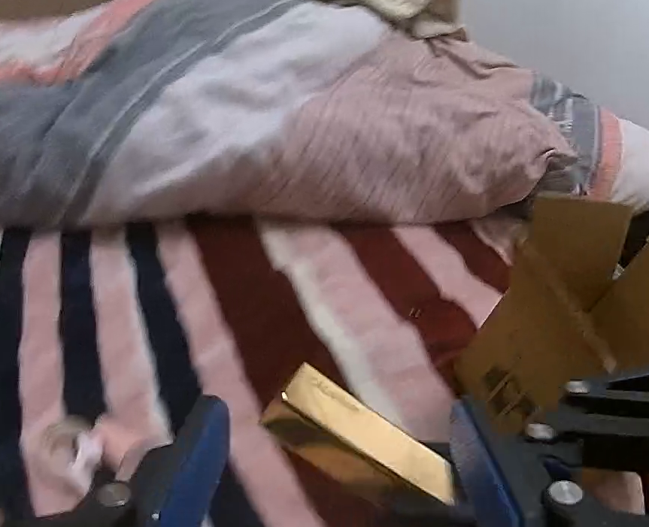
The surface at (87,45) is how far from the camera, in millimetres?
529
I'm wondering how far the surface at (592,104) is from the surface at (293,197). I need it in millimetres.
723
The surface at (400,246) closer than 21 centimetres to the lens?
Nope
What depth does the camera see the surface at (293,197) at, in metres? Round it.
0.47
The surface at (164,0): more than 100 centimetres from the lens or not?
Nope
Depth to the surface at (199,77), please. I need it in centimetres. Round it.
45
